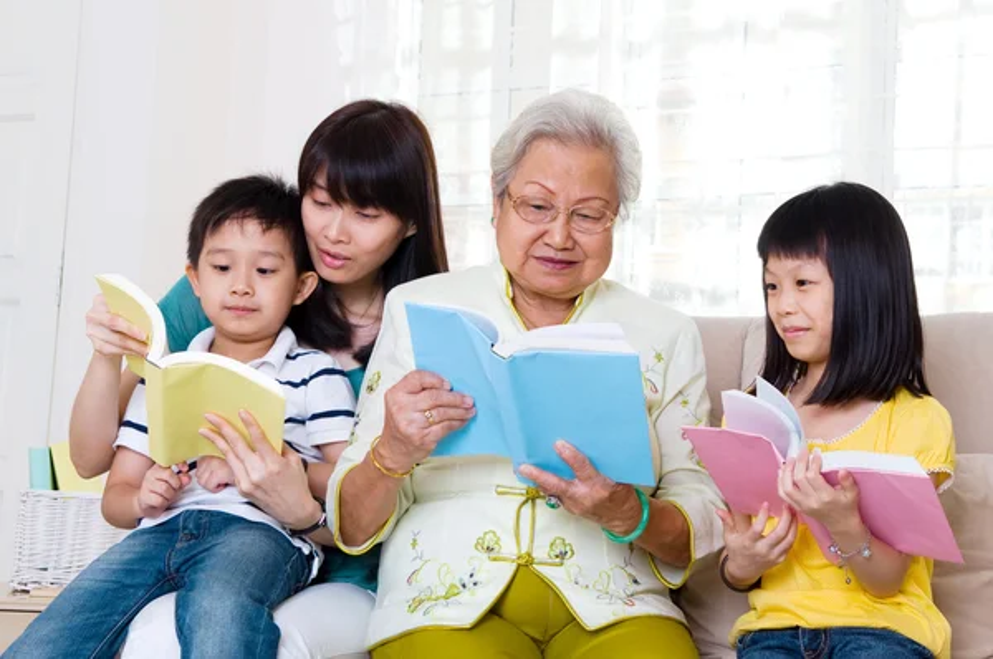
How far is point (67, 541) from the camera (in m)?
2.328
